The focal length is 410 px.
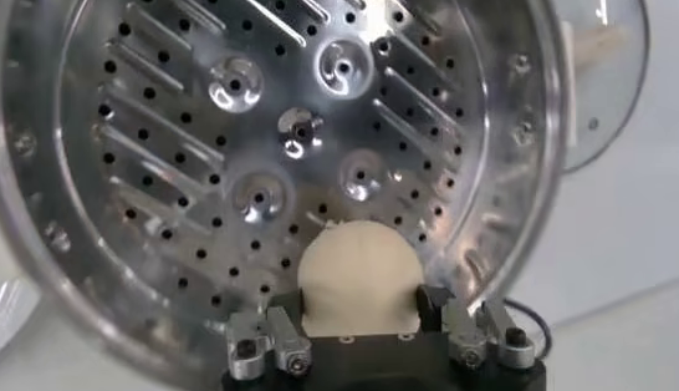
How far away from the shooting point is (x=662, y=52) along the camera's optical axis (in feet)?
1.670

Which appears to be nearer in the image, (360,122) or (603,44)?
(360,122)

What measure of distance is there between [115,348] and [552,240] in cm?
49.0

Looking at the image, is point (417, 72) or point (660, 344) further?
point (660, 344)

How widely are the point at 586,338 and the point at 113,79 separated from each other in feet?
1.819

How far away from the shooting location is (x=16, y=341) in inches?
14.87

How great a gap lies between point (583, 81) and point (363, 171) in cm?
34.6

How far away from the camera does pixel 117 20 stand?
9.13 inches

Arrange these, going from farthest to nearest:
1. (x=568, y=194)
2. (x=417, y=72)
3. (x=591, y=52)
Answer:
1. (x=568, y=194)
2. (x=591, y=52)
3. (x=417, y=72)

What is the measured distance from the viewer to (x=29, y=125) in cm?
19.5

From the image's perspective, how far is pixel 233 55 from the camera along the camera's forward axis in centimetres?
25.1

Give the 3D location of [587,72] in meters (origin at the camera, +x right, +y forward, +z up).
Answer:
(0.287, 0.472, 0.141)

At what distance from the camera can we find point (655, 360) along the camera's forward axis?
1.439 feet

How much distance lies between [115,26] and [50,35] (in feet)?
0.116

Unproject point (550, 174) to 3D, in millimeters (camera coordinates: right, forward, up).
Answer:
(124, 240, 12)

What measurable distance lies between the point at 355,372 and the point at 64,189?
18.3 centimetres

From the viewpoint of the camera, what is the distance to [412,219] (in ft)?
0.963

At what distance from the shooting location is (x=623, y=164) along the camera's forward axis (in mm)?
520

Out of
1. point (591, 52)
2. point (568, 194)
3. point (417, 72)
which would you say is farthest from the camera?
point (568, 194)

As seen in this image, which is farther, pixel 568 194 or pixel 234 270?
pixel 568 194

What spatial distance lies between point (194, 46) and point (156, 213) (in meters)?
0.103

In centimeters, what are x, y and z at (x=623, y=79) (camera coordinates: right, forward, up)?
(34.4, 49.3, 14.1)

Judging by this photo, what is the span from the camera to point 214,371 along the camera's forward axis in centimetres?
20.7
